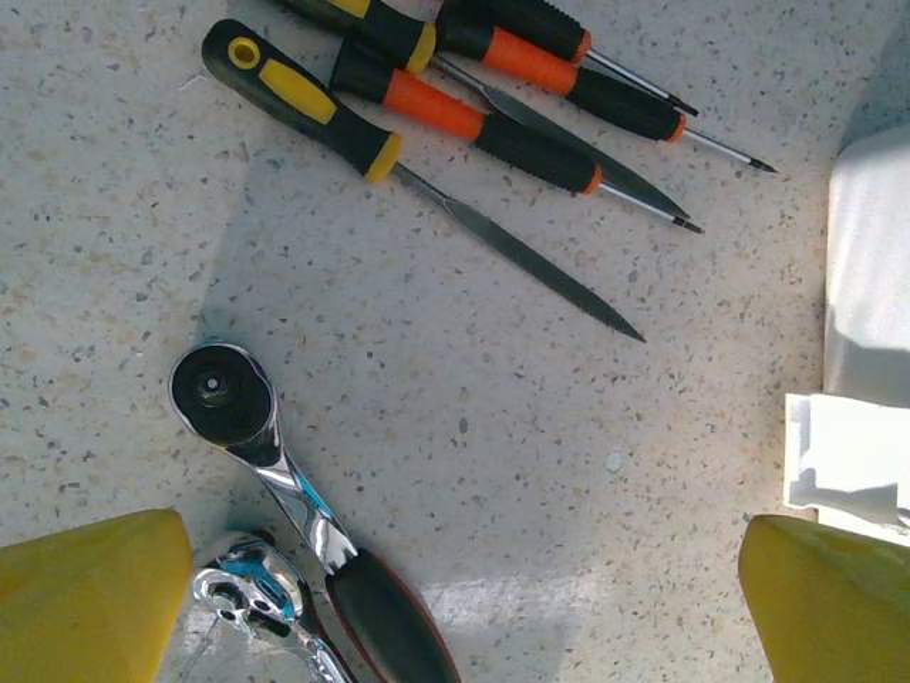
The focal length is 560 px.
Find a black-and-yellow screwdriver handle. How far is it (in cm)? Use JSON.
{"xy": [238, 56], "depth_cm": 15.4}
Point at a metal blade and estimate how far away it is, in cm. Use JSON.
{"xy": [472, 219], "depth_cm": 18.6}
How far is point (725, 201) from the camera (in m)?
0.218
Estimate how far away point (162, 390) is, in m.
0.166
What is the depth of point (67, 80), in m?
0.153
